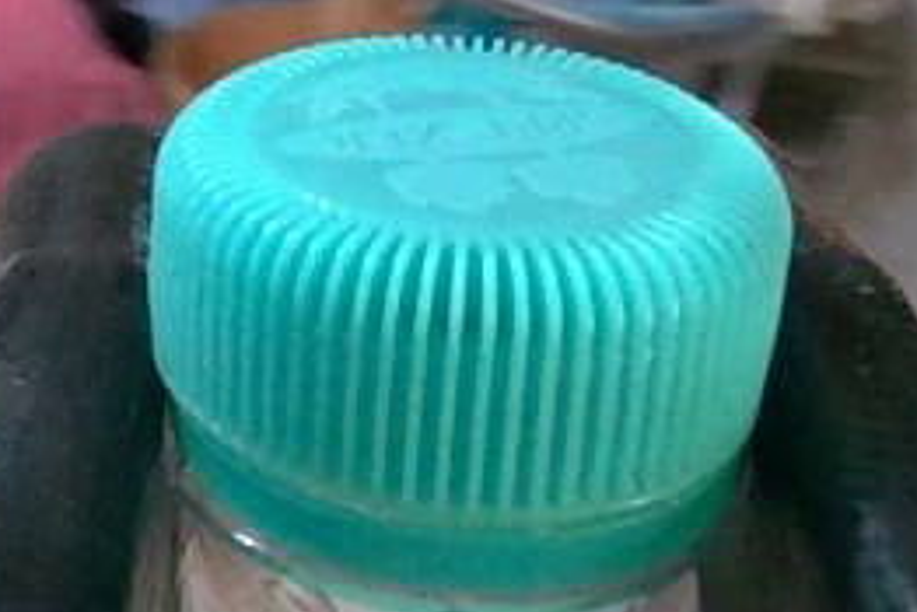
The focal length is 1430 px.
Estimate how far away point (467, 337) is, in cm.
6.0
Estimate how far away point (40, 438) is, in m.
0.06
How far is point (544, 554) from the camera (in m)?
0.07
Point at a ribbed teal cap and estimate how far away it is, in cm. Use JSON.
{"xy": [467, 292], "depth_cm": 6.1}
